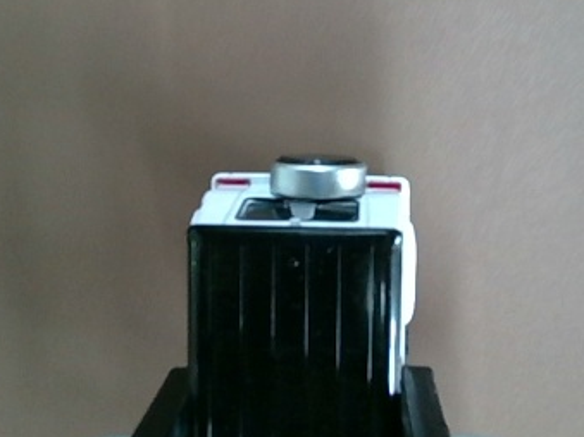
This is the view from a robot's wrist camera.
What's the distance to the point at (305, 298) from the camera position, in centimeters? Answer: Estimated at 12.8 cm.
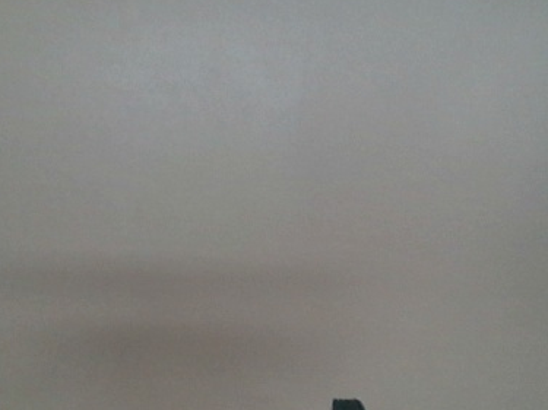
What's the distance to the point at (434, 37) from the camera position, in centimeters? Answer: Estimated at 62.0 cm.
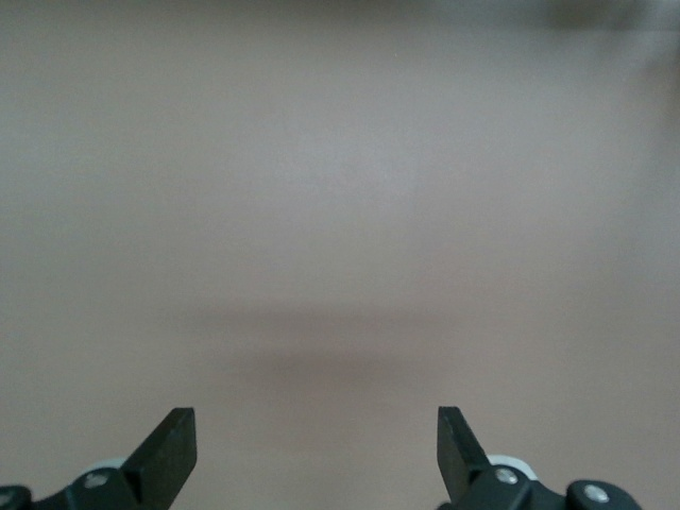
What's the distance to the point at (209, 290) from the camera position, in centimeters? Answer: Estimated at 60.6 cm.
